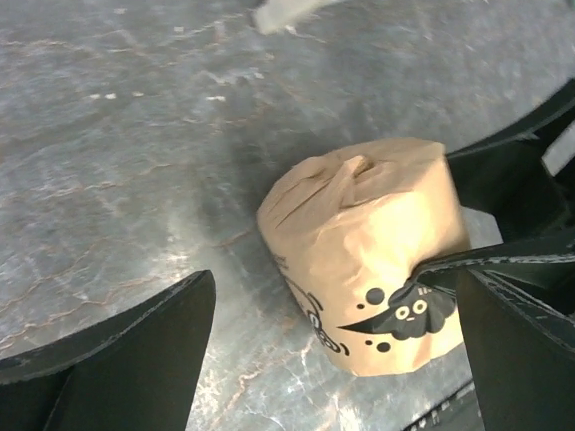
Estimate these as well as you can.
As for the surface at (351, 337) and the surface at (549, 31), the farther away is the surface at (549, 31).
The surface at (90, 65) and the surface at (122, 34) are 24 millimetres apart.
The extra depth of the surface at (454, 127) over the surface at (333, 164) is 155 millimetres.
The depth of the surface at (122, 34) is 240 millimetres.
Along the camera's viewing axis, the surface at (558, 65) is 492 millimetres out.
